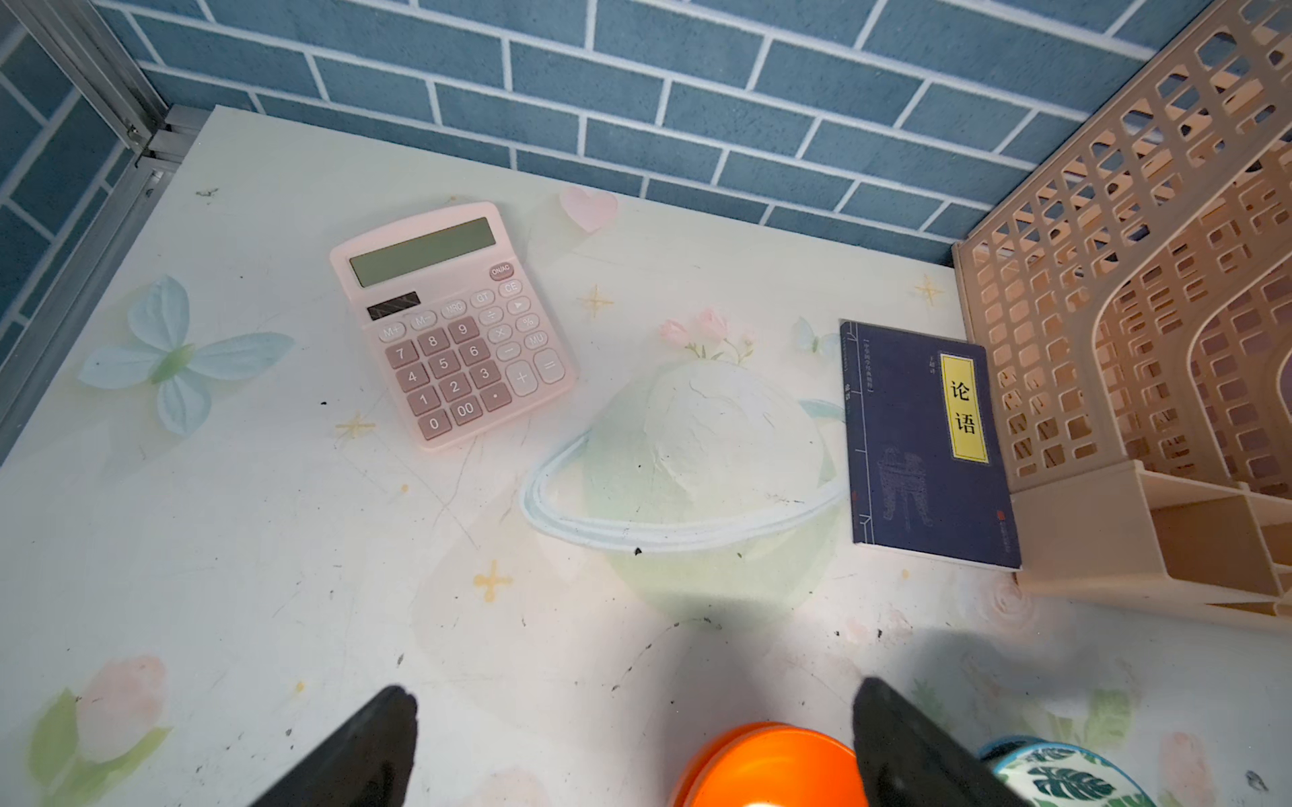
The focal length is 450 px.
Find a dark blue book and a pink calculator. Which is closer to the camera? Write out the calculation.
Dark blue book: at (922, 441), depth ≈ 36.8 cm
Pink calculator: at (455, 322), depth ≈ 31.2 cm
Depths: 31.2 < 36.8
Closer to the camera: pink calculator
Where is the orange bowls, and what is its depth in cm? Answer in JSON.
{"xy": [768, 767], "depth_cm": 24.3}
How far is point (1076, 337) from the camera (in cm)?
32.7
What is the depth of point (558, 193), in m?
0.40
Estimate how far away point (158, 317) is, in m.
0.30
